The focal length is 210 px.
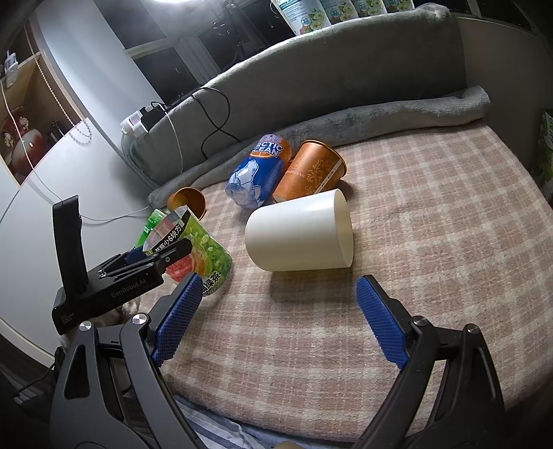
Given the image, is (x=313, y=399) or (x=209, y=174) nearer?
(x=313, y=399)

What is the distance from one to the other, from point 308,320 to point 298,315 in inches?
0.48

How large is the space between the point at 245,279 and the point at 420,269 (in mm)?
196

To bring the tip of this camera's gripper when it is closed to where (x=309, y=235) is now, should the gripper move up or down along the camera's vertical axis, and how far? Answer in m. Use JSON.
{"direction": "up", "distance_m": 0.023}

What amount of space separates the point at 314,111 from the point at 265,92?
0.095 metres

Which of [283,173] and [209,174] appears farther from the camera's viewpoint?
[209,174]

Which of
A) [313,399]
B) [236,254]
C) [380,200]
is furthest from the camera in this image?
[236,254]

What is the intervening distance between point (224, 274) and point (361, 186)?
208 mm

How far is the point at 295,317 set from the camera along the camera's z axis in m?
0.193

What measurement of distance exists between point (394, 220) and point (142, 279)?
250 millimetres

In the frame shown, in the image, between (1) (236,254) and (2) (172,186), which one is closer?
(1) (236,254)

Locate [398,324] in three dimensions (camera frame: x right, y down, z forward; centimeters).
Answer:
(4.8, 4.2, 6.7)

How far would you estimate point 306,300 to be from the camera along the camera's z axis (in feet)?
0.655

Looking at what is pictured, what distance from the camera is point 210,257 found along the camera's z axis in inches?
9.20

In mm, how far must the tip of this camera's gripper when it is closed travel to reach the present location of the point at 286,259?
65

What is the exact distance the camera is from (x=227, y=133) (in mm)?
411

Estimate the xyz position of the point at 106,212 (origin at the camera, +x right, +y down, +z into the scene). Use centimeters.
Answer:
(-49.1, -1.8, 46.4)

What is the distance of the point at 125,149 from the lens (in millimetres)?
519

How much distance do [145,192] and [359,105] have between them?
0.651 m

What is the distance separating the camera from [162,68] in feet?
2.490

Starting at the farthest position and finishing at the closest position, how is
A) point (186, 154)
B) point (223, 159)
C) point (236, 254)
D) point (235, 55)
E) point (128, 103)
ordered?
point (235, 55), point (128, 103), point (186, 154), point (223, 159), point (236, 254)

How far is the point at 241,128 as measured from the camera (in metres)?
0.401

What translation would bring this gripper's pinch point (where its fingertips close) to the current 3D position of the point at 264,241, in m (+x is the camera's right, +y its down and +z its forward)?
(-0.014, -0.015, 0.068)

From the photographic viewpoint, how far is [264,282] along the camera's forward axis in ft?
0.782

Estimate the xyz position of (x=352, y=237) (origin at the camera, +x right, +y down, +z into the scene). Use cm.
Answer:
(7.7, 2.0, 21.3)

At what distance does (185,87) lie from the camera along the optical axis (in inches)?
36.20

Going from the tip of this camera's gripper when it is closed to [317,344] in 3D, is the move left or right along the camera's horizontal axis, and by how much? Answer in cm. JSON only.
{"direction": "right", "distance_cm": 3.4}
